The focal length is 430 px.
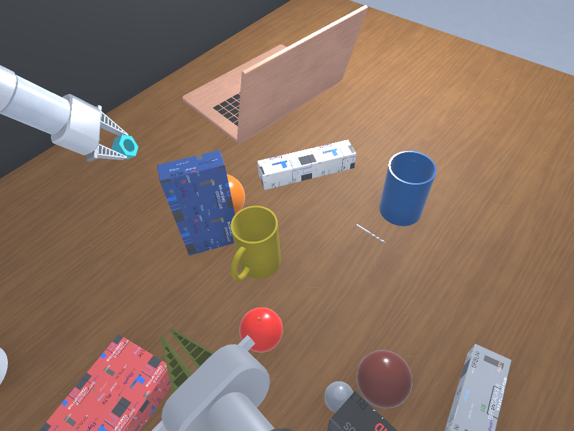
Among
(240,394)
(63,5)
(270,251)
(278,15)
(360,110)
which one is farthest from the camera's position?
(278,15)

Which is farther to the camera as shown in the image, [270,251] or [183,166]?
[270,251]

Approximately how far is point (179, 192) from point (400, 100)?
1.970 ft

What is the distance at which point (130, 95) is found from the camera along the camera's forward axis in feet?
3.323

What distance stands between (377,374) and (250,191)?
0.422 m

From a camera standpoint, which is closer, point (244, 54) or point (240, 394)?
point (240, 394)

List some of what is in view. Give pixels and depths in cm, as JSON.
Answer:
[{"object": "mug", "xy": [256, 253], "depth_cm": 64.4}, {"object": "laptop", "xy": [278, 80], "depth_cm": 81.8}, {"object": "box", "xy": [199, 200], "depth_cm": 64.1}, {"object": "nut", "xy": [129, 144], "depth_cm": 66.7}]

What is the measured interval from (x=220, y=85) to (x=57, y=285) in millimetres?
575

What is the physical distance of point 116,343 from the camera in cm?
59.7

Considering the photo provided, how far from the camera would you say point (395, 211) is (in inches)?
29.04

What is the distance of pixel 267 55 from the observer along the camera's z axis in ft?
3.581

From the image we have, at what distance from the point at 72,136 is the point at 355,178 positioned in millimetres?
501

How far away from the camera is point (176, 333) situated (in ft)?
1.649

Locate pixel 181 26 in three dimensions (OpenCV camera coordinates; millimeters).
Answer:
(-255, -457, 1032)

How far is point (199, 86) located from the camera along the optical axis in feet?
3.410

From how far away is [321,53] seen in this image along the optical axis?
2.820ft

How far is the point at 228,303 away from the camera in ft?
2.229

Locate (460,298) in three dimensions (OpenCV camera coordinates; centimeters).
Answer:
(27.4, 13.1, 67.2)
